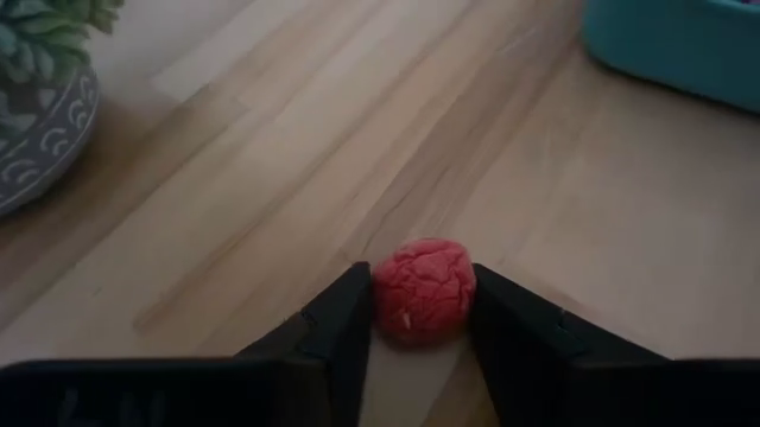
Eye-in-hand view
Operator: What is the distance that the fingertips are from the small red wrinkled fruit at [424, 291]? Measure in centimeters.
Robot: 1.6
